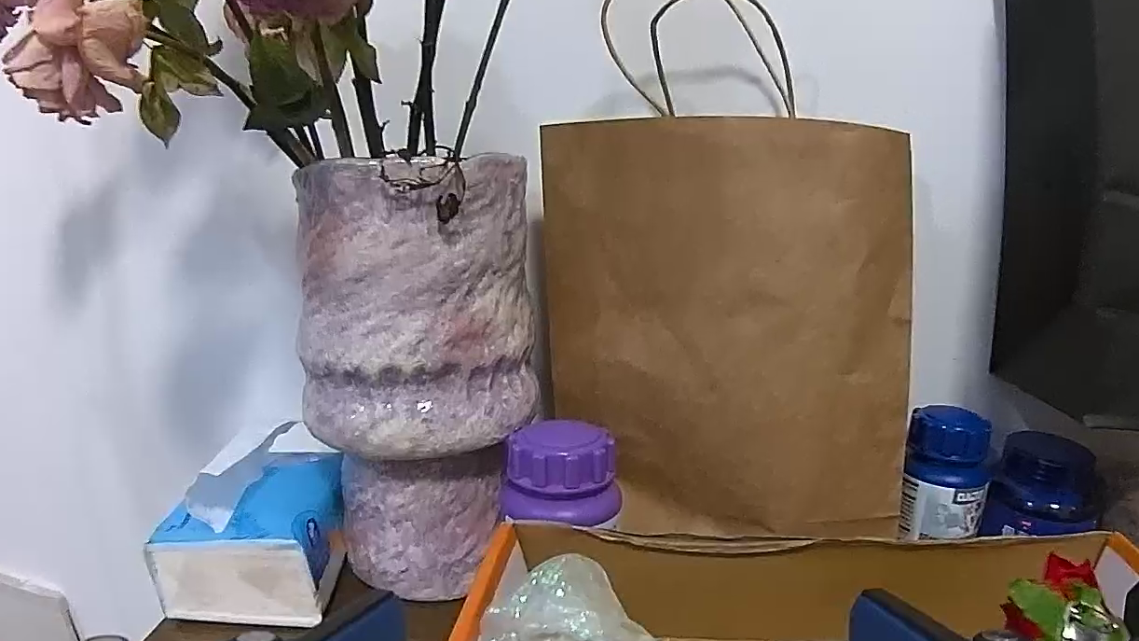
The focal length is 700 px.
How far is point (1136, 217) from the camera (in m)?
0.28
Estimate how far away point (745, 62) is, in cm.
37.5
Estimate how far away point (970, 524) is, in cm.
39.2
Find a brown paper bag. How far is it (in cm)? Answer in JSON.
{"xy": [729, 266], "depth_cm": 34.6}
